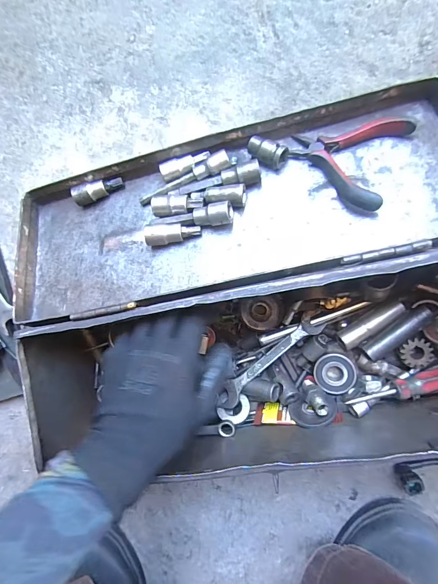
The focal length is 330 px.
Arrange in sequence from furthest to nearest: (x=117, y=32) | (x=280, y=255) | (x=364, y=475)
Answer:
(x=117, y=32) → (x=364, y=475) → (x=280, y=255)

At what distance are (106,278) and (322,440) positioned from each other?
0.893 feet

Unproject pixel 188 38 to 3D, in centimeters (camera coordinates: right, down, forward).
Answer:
(-3.9, -33.2, 43.7)

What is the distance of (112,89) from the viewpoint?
45.8 centimetres

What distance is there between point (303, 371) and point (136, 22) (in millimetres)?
507

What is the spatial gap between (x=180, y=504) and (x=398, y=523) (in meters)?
0.26

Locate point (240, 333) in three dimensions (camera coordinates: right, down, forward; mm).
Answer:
(26, 52, 414)

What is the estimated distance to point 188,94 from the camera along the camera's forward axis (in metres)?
0.44

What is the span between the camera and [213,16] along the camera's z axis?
43.2 centimetres

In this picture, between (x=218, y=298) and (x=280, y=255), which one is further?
(x=280, y=255)

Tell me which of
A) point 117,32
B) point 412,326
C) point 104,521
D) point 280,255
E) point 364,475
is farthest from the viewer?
point 117,32

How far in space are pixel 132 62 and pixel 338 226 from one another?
369 mm

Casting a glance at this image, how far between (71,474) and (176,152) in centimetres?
30.5

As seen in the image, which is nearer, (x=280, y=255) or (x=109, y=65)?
(x=280, y=255)

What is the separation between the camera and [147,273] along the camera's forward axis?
335mm

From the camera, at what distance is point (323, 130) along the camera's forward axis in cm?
34.0

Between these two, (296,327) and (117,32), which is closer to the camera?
(296,327)

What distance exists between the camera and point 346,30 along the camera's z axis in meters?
0.41

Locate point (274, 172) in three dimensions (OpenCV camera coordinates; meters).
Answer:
(0.057, -0.123, 0.342)

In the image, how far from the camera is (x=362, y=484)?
40.9cm

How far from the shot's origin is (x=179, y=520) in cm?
44.7

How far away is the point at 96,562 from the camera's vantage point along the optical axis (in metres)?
0.42

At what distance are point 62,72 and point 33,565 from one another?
0.56 m
